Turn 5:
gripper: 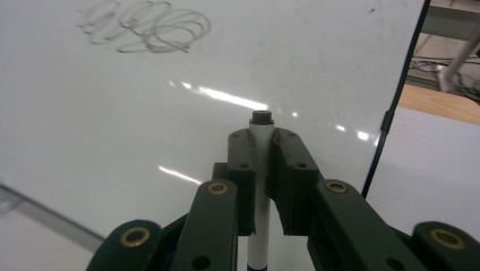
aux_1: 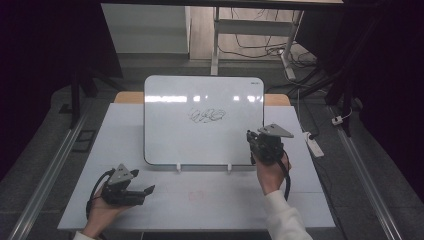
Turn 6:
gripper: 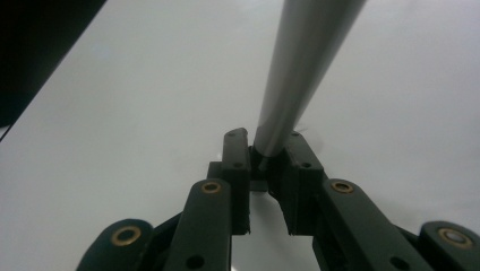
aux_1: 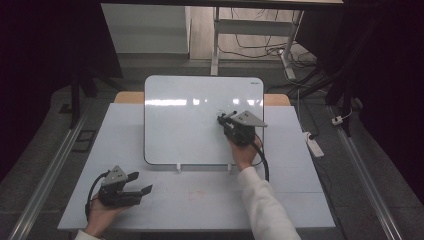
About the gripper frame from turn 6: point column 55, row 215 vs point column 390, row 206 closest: point column 390, row 206
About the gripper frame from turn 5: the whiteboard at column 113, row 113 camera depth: 191 mm
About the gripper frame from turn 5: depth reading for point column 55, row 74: 208 mm
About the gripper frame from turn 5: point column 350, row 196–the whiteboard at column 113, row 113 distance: 182 mm
